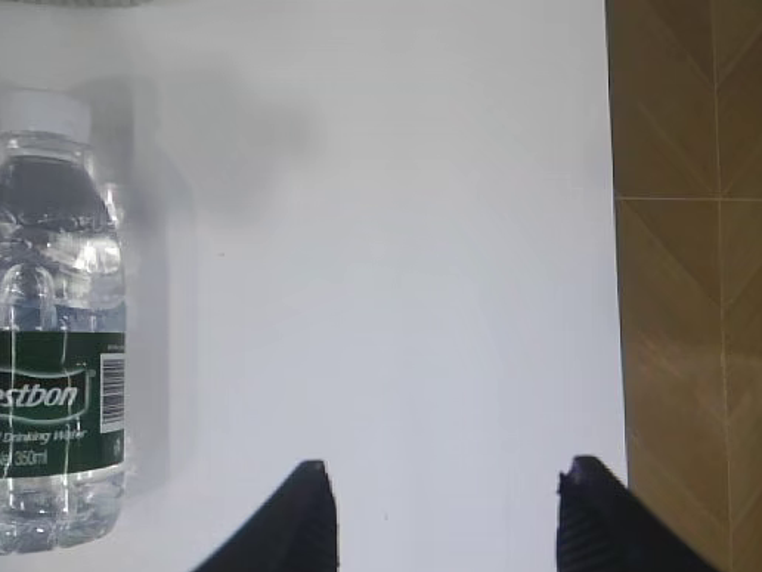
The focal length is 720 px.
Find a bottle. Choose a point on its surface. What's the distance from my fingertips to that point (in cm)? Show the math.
Where the fingertips would meet: pixel (445, 479), depth: about 12.1 cm
Bottle: pixel (50, 269), depth: about 27.7 cm
Forward = object depth - fingertip depth = 27.7 - 12.1 = 15.6 cm
Right of the fingertips: about -15.1 cm
Down from the fingertips: about -4.7 cm
Total distance = sqrt(forward^2 + right^2 + down^2) = sqrt(15.6^2 + (-15.1)^2 + (-4.7)^2) = 22.2 cm
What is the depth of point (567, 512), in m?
0.11
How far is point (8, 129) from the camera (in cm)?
28.6
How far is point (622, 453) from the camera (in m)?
0.42
